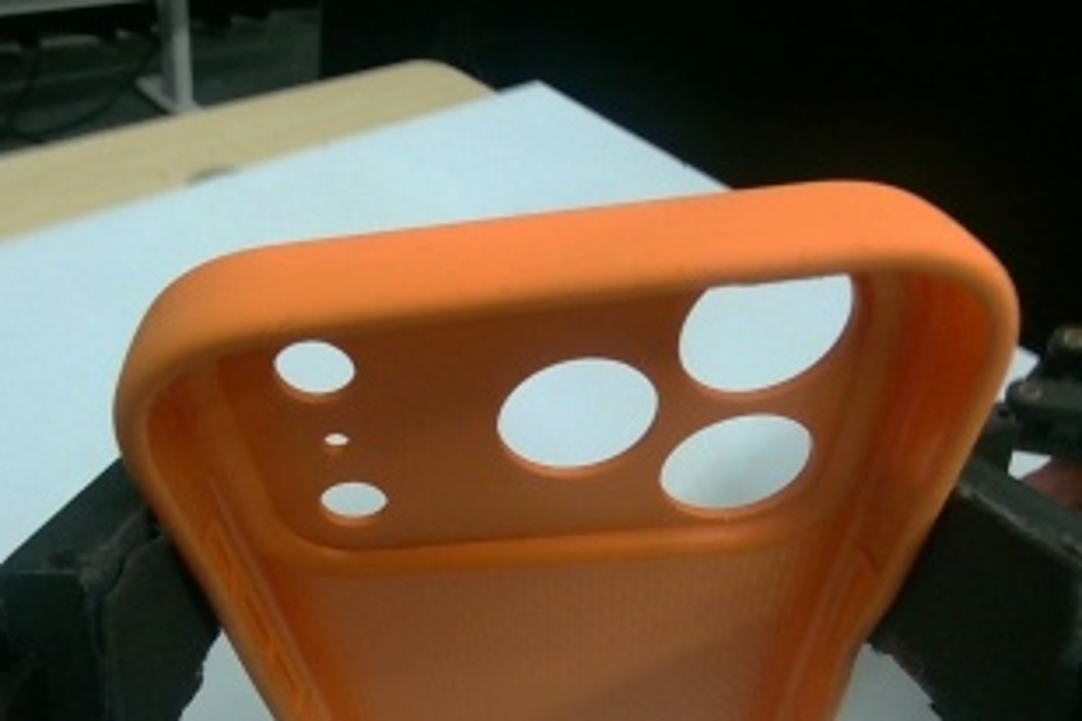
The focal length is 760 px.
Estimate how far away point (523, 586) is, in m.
0.089
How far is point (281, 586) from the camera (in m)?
0.087
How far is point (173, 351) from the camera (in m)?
0.061
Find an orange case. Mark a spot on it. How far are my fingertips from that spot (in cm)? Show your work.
Where the fingertips would meet: pixel (541, 453), depth: about 11.2 cm
Orange case: pixel (548, 649), depth: about 9.6 cm
Ahead = object depth - fingertip depth = 9.6 - 11.2 = -1.6 cm
Right of the fingertips: about -0.1 cm
Down from the fingertips: about 2.4 cm
Distance = sqrt(ahead^2 + right^2 + down^2) = sqrt((-1.6)^2 + (-0.1)^2 + 2.4^2) = 2.9 cm
